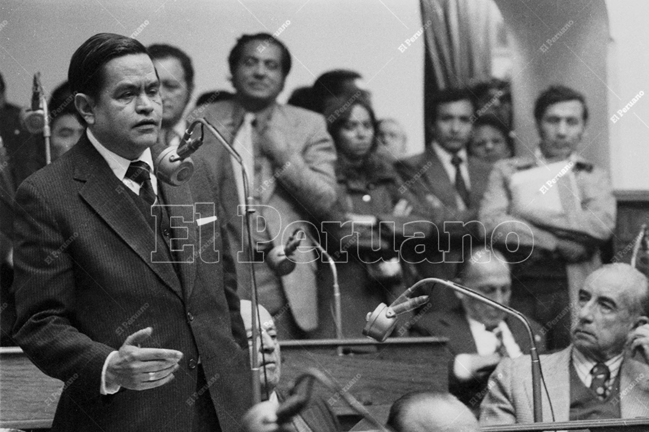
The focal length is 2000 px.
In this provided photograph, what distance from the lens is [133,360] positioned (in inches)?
169

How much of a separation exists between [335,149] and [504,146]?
3.08 ft

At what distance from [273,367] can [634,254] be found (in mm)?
3354

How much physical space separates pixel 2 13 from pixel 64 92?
479 mm

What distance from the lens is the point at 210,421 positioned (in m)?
4.80

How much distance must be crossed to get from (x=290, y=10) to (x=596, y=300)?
6.81ft

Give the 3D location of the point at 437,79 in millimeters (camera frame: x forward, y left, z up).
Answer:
(10055, -568, 688)

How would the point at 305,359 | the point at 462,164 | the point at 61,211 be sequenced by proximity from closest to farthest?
the point at 61,211 → the point at 305,359 → the point at 462,164

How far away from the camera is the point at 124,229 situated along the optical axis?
4699mm

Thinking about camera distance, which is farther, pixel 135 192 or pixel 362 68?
pixel 362 68

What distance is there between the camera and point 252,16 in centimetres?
954

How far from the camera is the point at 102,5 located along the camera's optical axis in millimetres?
9406

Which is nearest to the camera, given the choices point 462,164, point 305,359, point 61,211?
point 61,211

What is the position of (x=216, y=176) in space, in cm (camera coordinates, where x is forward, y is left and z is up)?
(936, 51, 19)

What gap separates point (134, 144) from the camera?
4.80 m

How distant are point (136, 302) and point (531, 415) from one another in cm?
428

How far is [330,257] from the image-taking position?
9.70 meters

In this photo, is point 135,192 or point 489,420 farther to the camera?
point 489,420

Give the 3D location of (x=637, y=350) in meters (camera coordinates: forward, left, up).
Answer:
(9.62, -1.51, -0.65)

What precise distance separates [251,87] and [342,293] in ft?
3.61

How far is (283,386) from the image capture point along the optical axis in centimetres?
831

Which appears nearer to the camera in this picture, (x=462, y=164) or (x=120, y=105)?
(x=120, y=105)

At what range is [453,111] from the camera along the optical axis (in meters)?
10.1
